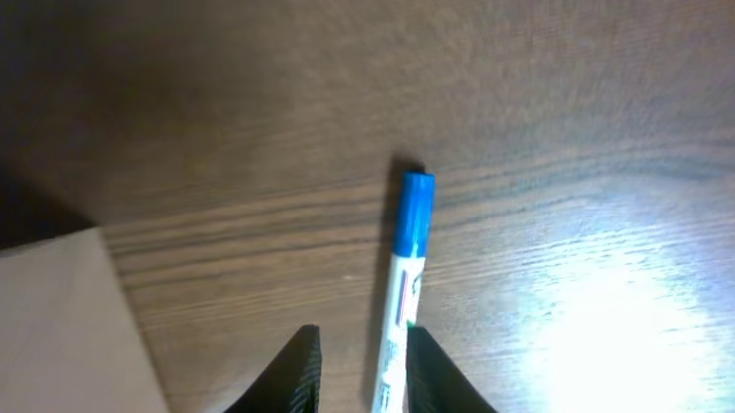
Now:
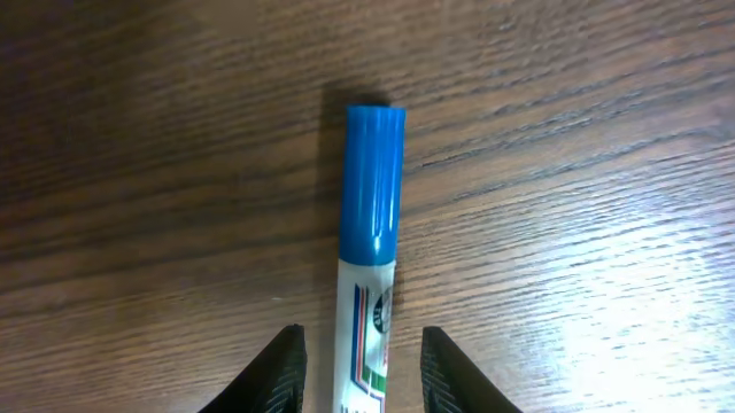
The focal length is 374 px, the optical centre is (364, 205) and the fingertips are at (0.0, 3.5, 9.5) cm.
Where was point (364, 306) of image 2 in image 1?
[408, 280]
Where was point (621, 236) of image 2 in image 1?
[551, 249]
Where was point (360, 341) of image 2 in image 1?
[403, 299]
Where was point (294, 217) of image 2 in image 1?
[366, 228]
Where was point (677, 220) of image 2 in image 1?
[581, 241]
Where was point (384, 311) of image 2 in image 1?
[416, 284]
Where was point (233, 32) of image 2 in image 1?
[341, 126]
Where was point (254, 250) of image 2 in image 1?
[339, 246]
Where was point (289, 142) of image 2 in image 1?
[367, 186]
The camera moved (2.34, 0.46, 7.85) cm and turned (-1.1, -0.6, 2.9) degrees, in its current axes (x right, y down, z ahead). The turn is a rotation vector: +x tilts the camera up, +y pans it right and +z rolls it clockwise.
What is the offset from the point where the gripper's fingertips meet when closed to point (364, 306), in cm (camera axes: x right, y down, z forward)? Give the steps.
Match in image 1: (408, 280)
Lens distortion: small
With the camera's turn undone = (408, 280) rotated by (1.1, 0.6, -2.9) degrees = (415, 270)
Parallax in x = 415 - 364 = 51 px
Pixels from centre = 415 - 364 = 51 px
Depth = (focal length * move right - pixels from centre * move ahead) / parallax = (374 * 2.34 - 51 * 7.85) / 51 = (875.16 - 400.35) / 51 = 474.81 / 51 = 9.3 cm
Right of the camera = (x - centre x) * depth / focal length = (364 - 364) * 9.3 / 374 = 0.0 cm
Down from the camera = (y - centre y) * depth / focal length = (306 - 205) * 9.3 / 374 = 2.5 cm
Offset = (right, down, depth) - fingertips = (0.0, 2.5, 9.3) - (0.0, 3.5, 9.5) = (0.0, -1.0, -0.2) cm
Between the fingers? yes
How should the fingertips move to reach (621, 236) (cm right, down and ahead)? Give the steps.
Match in image 1: (551, 249)
Lens distortion: small
With the camera's turn undone = (551, 249) rotated by (1.1, 0.6, -2.9) degrees = (557, 232)
Parallax in x = 557 - 621 = -64 px
Pixels from centre = 557 - 364 = 193 px
Depth = (focal length * move right - pixels from centre * move ahead) / parallax = (374 * 2.34 - 193 * 7.85) / (-64) = (875.16 - 1515.05) / (-64) = -639.89 / (-64) = 10.0 cm
Right of the camera = (x - centre x) * depth / focal length = (621 - 364) * 10.0 / 374 = 6.9 cm
Down from the camera = (y - centre y) * depth / focal length = (236 - 205) * 10.0 / 374 = 0.8 cm
Offset = (right, down, depth) - fingertips = (6.9, 0.8, 10.0) - (0.0, 3.5, 9.5) = (6.9, -2.7, 0.5) cm
Between the fingers? no
